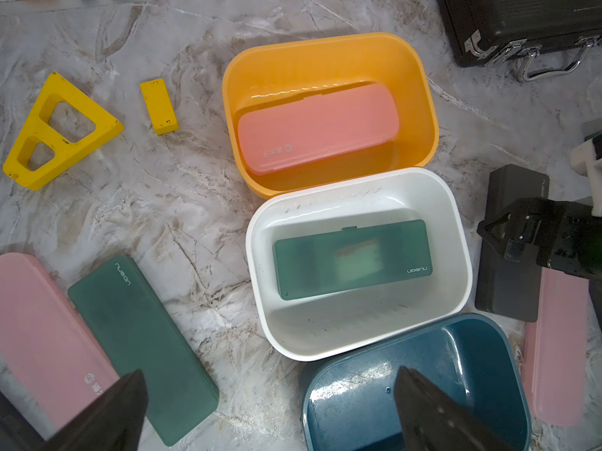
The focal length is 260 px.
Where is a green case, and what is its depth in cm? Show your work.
Pixel: (115, 299)
Endpoints: (94, 270), (197, 425)
Span in pixels = √((197 - 94)² + (425 - 270)²) = 186 px
Physical span ≈ 19.4 cm
Depth = focal length · physical span / span in pixels = 260 · 19.4 / 186 = 27.1 cm
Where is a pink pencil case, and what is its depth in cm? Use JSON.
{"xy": [554, 368], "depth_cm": 34.4}
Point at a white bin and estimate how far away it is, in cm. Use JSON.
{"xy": [319, 327], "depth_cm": 32.0}
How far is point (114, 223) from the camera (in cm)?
31.5
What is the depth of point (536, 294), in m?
0.34
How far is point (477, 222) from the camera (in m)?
0.37
